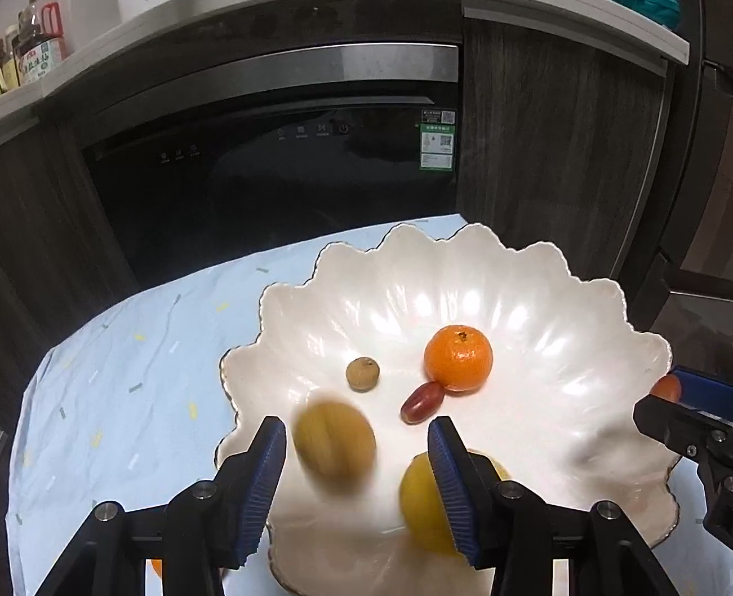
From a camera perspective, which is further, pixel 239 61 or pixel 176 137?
pixel 176 137

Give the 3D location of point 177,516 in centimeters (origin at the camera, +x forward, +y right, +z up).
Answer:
(5.7, -4.2, -4.8)

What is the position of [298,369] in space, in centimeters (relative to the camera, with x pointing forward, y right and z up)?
(22.3, -4.5, -4.7)

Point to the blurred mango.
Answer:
[333,449]

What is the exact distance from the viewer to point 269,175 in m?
0.46

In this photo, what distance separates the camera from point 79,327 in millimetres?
462

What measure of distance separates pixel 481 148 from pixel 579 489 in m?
0.41

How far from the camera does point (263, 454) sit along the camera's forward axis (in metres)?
0.09

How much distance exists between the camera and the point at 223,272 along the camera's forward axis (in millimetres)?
356

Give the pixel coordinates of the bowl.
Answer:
(557, 303)

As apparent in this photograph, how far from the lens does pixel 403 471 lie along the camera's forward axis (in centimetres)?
18.9

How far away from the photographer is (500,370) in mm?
242

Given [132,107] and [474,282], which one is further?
[132,107]

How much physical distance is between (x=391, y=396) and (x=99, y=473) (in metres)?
0.24

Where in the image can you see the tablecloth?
[134, 359]

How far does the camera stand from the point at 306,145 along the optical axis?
42.7 cm

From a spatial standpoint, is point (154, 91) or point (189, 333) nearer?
point (189, 333)

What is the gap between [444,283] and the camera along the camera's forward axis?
28.2 cm

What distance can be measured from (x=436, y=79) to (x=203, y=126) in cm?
31.0

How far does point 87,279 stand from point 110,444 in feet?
1.48
